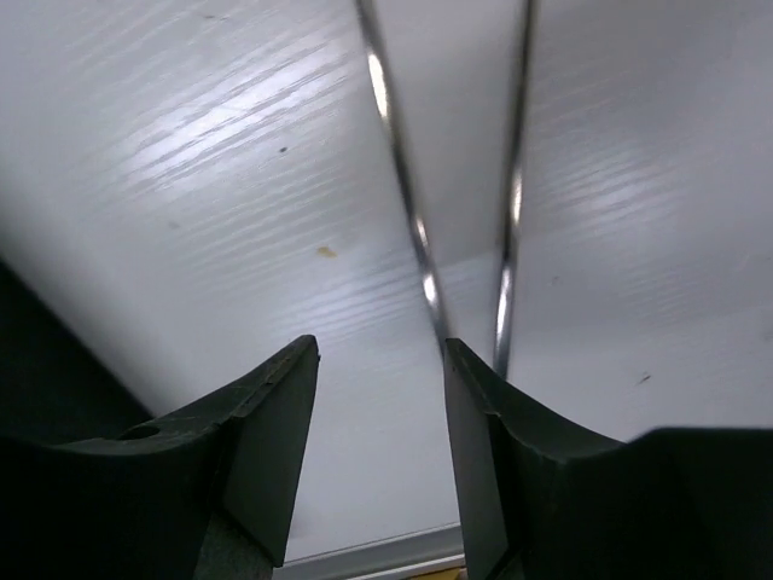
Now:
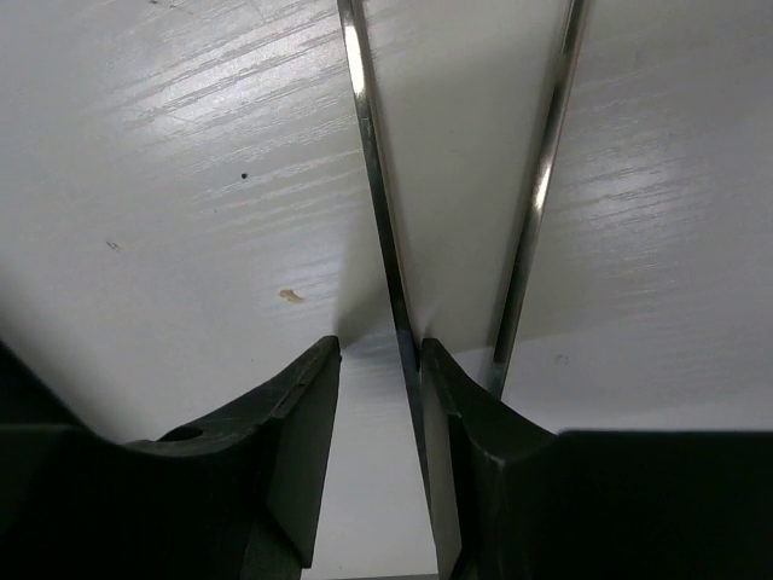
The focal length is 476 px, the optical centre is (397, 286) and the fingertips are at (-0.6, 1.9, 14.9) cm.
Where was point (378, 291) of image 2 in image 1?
[401, 240]
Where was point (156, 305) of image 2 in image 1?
[209, 273]
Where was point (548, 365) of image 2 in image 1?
[546, 286]
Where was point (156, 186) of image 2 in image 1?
[210, 168]
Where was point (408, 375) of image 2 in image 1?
[434, 314]
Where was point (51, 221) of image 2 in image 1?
[120, 209]
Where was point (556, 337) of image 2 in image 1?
[549, 260]
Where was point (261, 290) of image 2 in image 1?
[300, 249]
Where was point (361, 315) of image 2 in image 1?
[387, 263]
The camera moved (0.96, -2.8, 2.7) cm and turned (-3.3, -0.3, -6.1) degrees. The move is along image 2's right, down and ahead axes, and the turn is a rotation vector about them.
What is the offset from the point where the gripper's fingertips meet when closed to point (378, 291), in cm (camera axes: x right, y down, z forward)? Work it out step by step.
In image 1: (401, 240)
Lens distortion: small
Corrected for the turn = (401, 240) rotated by (3.3, 0.3, 6.1) degrees = (410, 213)
Parallax in y = 213 - 291 = -78 px
Pixels from centre = 213 - 286 = -73 px
Depth = (focal length * move down - pixels from centre * move ahead) / parallax = (476 * (-2.8) - (-73) * 2.7) / (-78) = (-1332.8 - (-197.1)) / (-78) = -1135.7 / (-78) = 14.6 cm
Right of the camera = (x - centre x) * depth / focal length = (378 - 397) * 14.6 / 476 = -0.6 cm
Down from the camera = (y - centre y) * depth / focal length = (291 - 286) * 14.6 / 476 = 0.2 cm
From the fingertips = (right, down, depth) - fingertips = (-0.6, 0.2, 14.6) - (-0.6, 1.9, 14.9) = (0.0, -1.7, -0.3) cm
Between the fingers? maybe
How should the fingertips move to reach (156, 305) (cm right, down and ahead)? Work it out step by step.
In image 1: (209, 273)
Lens distortion: small
Corrected for the turn = (209, 273) rotated by (3.3, 0.3, 6.1) degrees = (215, 226)
Parallax in y = 226 - 305 = -79 px
Pixels from centre = 226 - 286 = -60 px
Depth = (focal length * move down - pixels from centre * move ahead) / parallax = (476 * (-2.8) - (-60) * 2.7) / (-79) = (-1332.8 - (-162)) / (-79) = -1170.8 / (-79) = 14.8 cm
Right of the camera = (x - centre x) * depth / focal length = (156 - 397) * 14.8 / 476 = -7.5 cm
Down from the camera = (y - centre y) * depth / focal length = (305 - 286) * 14.8 / 476 = 0.6 cm
From the fingertips = (right, down, depth) - fingertips = (-7.5, 0.6, 14.8) - (-0.6, 1.9, 14.9) = (-6.9, -1.3, -0.1) cm
Between the fingers? no
